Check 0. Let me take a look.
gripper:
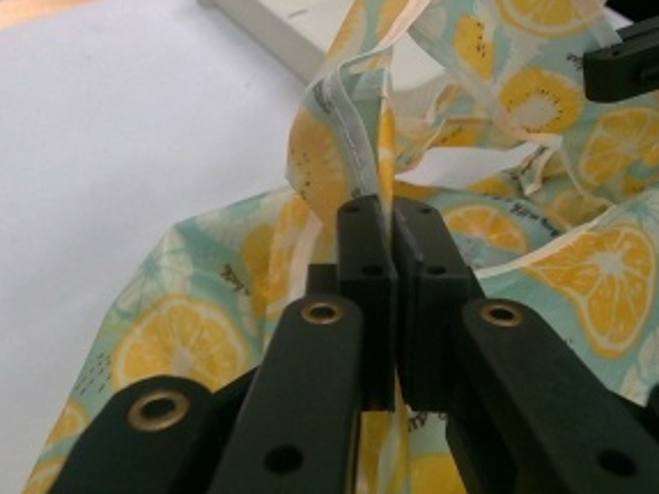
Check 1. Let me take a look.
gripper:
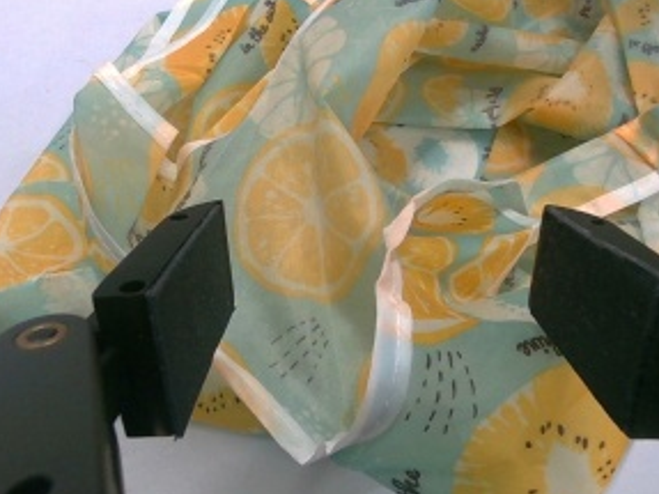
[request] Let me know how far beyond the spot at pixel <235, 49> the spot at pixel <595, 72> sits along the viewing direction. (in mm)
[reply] Something like 35 mm.
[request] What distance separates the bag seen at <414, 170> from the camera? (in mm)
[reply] Roughly 214 mm.
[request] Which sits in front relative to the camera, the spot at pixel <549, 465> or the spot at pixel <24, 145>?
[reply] Looks like the spot at pixel <549, 465>.
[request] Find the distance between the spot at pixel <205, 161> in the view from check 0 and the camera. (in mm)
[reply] Depth: 288 mm.
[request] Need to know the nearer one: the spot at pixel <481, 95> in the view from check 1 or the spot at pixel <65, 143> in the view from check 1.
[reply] Going with the spot at pixel <65, 143> in the view from check 1.
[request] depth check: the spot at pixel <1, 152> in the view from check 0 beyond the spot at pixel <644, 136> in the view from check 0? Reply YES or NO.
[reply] YES
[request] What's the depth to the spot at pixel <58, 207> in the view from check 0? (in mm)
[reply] About 257 mm.
